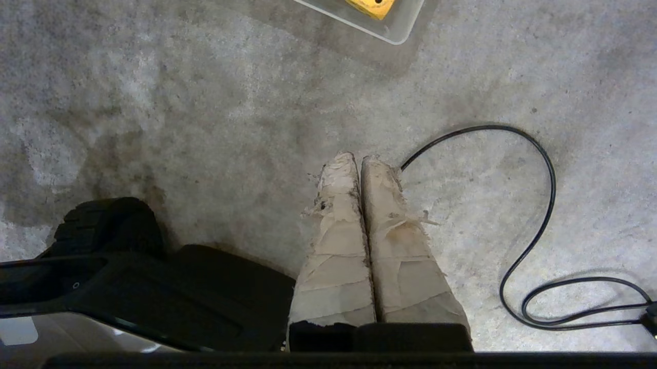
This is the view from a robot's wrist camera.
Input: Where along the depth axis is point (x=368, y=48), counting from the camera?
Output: About 404 millimeters.
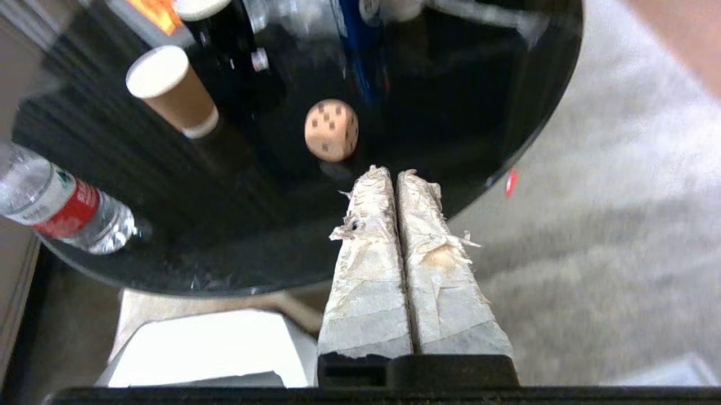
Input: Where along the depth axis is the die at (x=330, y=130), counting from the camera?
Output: About 413 millimeters.
